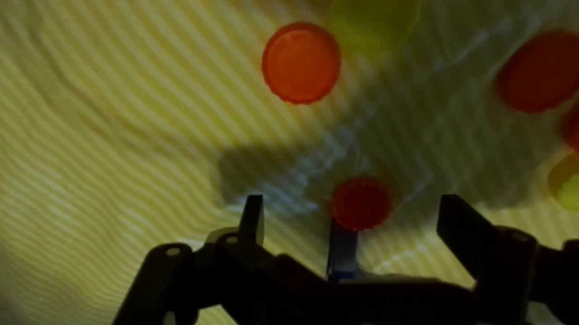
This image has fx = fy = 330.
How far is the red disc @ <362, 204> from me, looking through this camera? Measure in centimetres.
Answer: 17.1
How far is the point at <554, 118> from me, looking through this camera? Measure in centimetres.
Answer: 13.9
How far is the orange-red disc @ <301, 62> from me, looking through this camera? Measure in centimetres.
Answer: 13.4
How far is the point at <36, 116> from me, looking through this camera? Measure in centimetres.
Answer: 16.2
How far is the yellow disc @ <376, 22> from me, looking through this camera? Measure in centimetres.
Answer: 12.3
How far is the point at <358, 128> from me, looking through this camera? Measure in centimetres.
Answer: 15.1
